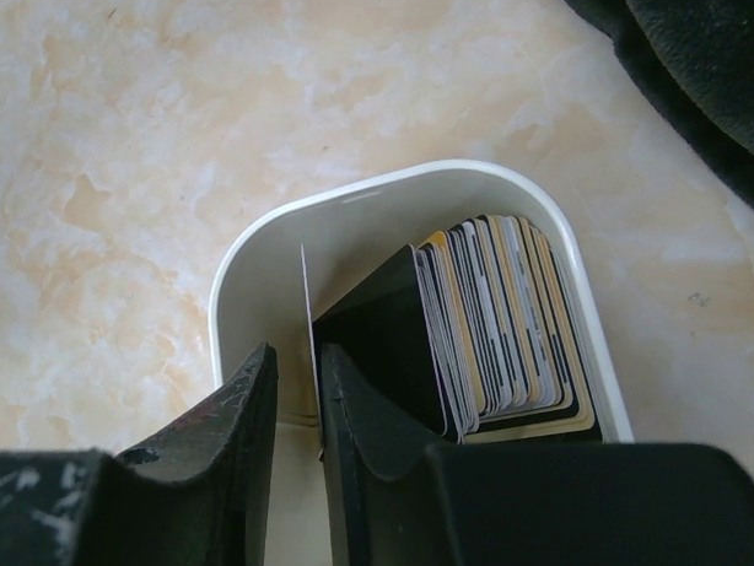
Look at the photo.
How far ahead, along the approach direction, is the thin card at 307,314 from the gripper fingers, in centimeters?
3.1 cm

Does the direction the gripper faces take it within 1 cm of the thin card at 307,314? (Y/N)
N

